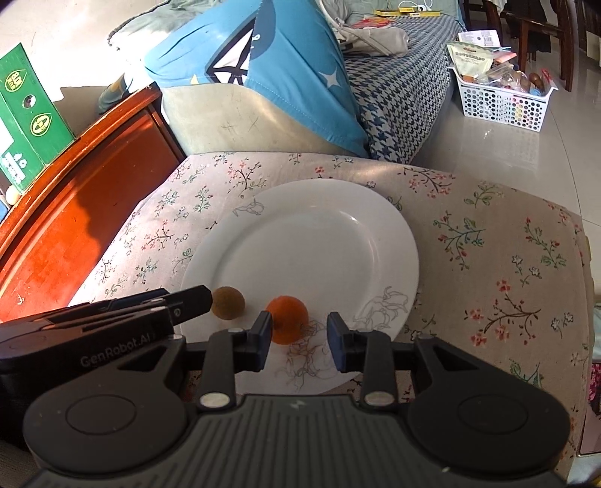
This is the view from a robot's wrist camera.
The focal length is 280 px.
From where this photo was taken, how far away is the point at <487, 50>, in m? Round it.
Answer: 0.60 m.
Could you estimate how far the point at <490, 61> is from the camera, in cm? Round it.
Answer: The depth is 63 cm.
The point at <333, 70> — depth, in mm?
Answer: Approximately 251 mm.
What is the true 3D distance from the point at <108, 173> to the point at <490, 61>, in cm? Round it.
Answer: Roughly 115 cm.
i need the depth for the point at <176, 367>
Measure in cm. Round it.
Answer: About 7 cm from the camera.
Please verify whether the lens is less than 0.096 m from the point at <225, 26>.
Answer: no
